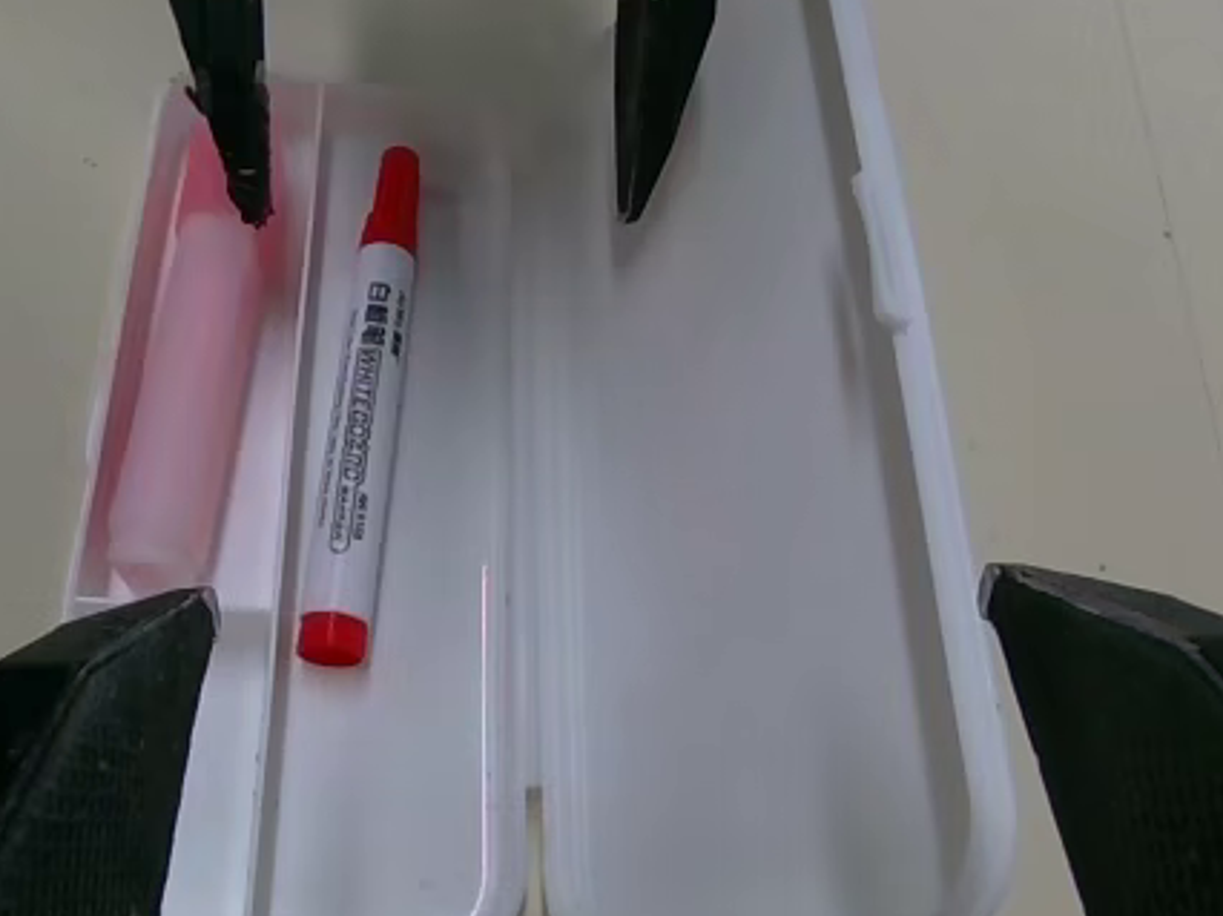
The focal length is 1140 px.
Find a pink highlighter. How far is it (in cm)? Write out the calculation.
Pixel: (208, 311)
Opposite edges: (147, 354), (248, 376)
Size in pixels = sqrt((248 - 147)^2 + (376 - 354)^2) = 103 px
Physical size: about 2.3 cm
Depth = focal length * physical size / size in pixels = 1140 * 2.3 / 103 = 25.5 cm
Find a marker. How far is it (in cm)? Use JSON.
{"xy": [368, 403], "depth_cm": 24.7}
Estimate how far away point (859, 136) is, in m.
0.16
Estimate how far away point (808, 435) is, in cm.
16.5
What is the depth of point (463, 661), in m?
0.24
